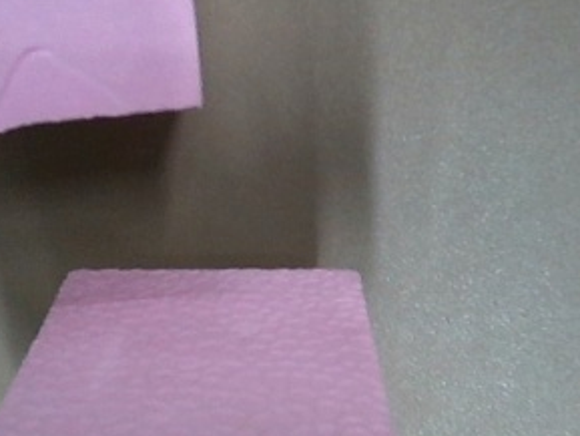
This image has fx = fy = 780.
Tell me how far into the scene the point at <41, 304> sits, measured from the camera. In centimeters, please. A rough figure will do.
18 cm
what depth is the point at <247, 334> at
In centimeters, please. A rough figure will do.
13 cm
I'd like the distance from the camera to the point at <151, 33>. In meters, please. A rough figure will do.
0.11 m
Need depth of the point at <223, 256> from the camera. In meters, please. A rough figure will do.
0.18 m
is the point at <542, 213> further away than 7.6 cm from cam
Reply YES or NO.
YES
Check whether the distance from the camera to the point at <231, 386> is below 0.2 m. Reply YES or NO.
YES
